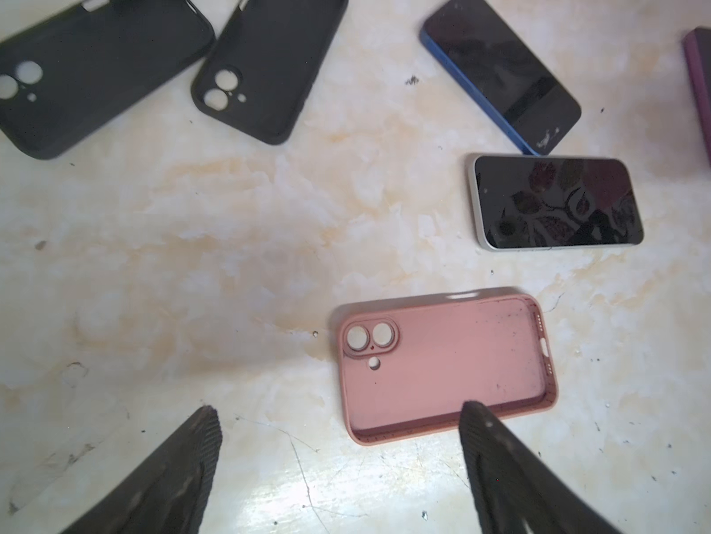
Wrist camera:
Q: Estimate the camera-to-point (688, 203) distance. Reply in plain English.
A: I'd say 28.3cm.
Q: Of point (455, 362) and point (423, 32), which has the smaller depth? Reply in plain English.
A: That's point (455, 362).
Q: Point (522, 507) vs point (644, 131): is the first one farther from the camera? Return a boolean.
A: False
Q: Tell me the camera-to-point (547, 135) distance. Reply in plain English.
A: 25.6cm from the camera.
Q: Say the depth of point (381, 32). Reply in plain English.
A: Maybe 24.7cm.
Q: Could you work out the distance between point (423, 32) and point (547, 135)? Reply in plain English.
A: Estimated: 13.2cm.
